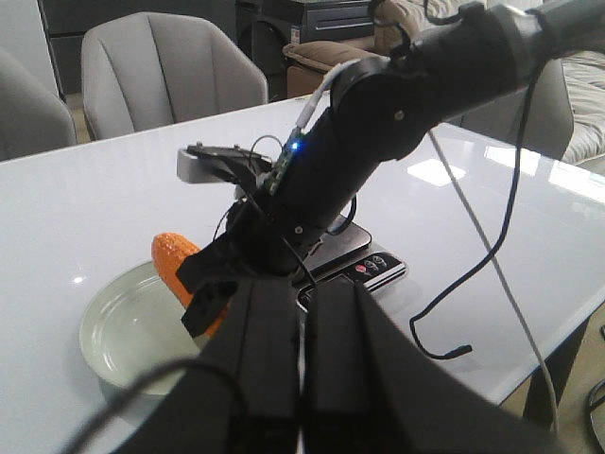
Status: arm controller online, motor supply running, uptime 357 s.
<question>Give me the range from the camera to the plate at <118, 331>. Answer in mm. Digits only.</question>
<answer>456</answer>
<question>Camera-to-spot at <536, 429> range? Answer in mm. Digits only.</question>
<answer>61</answer>
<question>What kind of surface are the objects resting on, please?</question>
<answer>A glossy white table</answer>
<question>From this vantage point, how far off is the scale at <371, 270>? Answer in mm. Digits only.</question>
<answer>533</answer>
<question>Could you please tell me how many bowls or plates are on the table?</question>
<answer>One</answer>
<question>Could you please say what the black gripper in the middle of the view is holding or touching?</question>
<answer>An orange, elongated object</answer>
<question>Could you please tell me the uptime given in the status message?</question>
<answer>357 s</answer>
